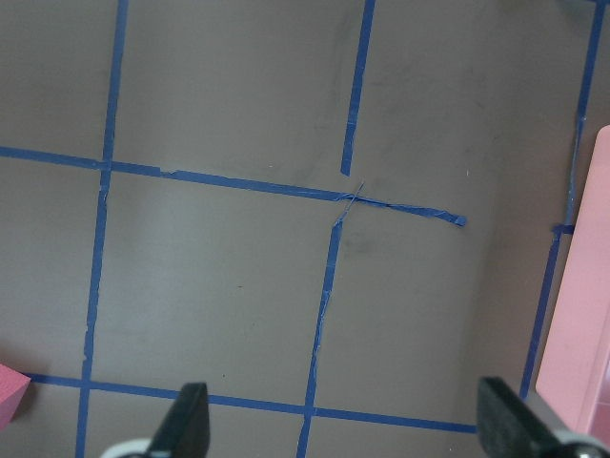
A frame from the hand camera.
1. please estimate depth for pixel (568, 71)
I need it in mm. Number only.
453
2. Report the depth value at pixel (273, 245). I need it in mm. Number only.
466
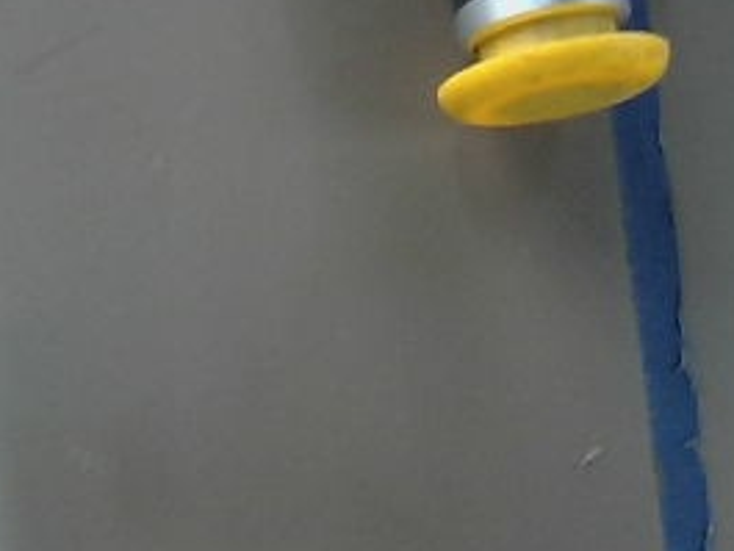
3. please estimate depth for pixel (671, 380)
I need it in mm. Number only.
251
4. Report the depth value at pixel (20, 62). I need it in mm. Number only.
228
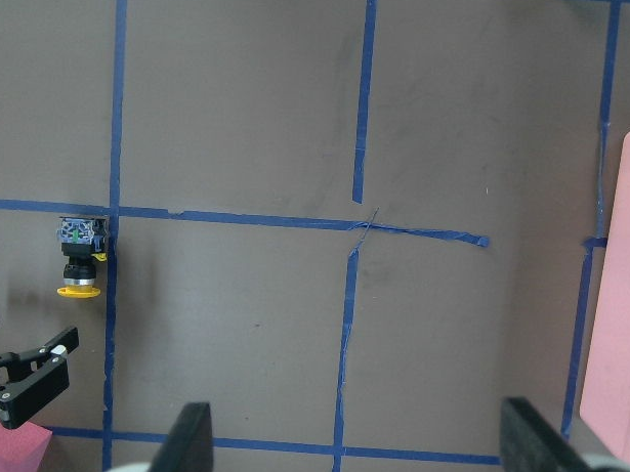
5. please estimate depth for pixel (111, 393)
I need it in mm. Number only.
497
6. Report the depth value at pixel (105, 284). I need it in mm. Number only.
486
